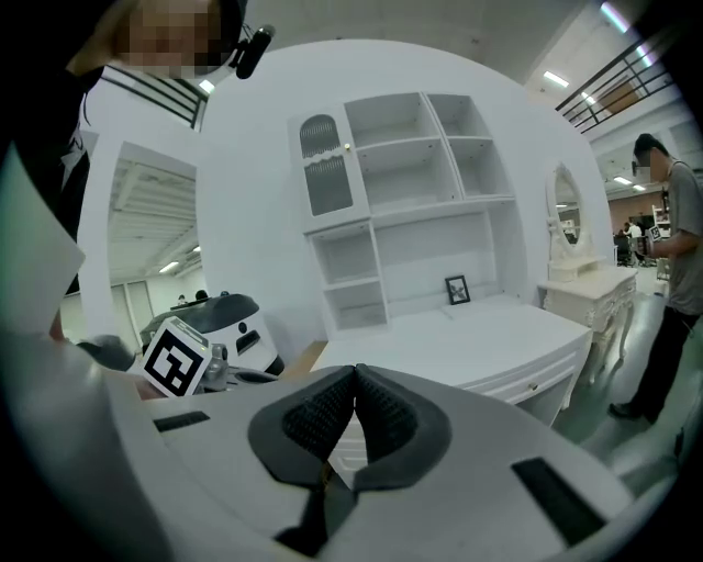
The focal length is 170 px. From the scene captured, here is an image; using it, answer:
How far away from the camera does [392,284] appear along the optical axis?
930 millimetres

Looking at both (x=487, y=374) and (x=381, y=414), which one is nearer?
(x=381, y=414)

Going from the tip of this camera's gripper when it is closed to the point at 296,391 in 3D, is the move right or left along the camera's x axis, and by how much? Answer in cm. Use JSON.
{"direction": "left", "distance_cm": 2.3}

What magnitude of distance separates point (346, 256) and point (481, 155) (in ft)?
3.098

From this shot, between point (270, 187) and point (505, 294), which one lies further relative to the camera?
point (270, 187)

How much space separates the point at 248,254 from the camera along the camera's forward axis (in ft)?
3.472

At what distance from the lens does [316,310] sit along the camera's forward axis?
1025mm

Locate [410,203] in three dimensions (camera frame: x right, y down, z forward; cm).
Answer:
(30.5, -44.1, 84.2)

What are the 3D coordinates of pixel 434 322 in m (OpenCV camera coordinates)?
(0.373, 0.183, 0.728)

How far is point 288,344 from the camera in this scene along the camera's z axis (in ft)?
3.573

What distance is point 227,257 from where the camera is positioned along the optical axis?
1.092 meters

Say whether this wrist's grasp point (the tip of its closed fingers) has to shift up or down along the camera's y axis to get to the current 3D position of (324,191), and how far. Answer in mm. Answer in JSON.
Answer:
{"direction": "up", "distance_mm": 449}

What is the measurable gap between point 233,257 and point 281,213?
1.703 feet

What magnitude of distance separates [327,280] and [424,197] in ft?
2.294

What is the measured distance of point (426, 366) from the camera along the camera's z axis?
44.3cm

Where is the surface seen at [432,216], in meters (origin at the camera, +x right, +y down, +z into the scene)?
(0.413, -0.356, 0.807)

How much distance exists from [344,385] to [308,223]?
69.6 centimetres

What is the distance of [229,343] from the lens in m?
0.592

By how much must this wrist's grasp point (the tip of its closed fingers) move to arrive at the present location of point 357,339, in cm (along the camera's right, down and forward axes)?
(1.9, 20.1, 61.8)

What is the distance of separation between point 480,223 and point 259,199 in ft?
4.687

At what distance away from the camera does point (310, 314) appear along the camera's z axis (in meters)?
1.036

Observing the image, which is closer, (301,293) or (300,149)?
(300,149)

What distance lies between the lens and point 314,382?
0.281 feet

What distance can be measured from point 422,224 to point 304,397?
96.9cm

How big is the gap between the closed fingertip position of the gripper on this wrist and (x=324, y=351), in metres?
0.626

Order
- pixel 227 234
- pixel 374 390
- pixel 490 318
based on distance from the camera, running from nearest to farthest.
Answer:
1. pixel 374 390
2. pixel 490 318
3. pixel 227 234

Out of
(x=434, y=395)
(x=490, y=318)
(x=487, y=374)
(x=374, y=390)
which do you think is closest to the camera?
(x=434, y=395)
